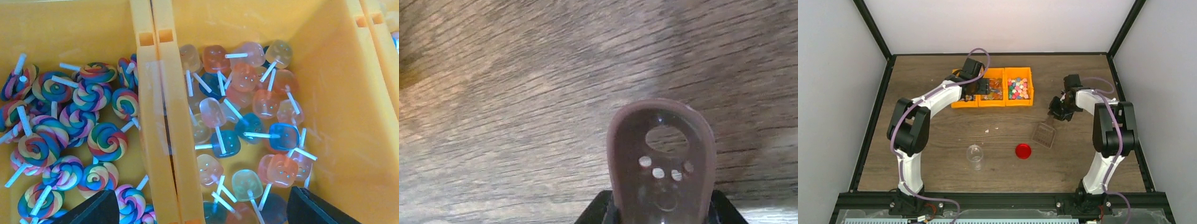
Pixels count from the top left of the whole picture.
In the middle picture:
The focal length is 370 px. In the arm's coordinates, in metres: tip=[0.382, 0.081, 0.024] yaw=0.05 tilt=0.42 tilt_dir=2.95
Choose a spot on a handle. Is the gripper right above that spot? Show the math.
Handle: pixel (662, 164)
Where the gripper would land: (660, 211)
Gap right in the picture: about 0.000 m
Gap up in the picture: about 0.014 m
Picture right, in the arm's axes = (cos(yaw), sin(yaw)) = (cos(0.05), sin(0.05)) = (0.999, 0.050)
Picture up, in the arm's axes = (-sin(yaw), cos(yaw)) = (-0.050, 0.999)
Move = gap right * picture right + gap up * picture up = 0.000 * (0.999, 0.050) + 0.014 * (-0.050, 0.999) = (-0.001, 0.014) m
New position = tip + move = (0.382, 0.081) + (-0.001, 0.014) = (0.381, 0.095) m
Length of the move = sqrt((-0.001)^2 + 0.014^2) = 0.014 m
Lined up (within 0.02 m)? 0.014 < 0.02, so yes
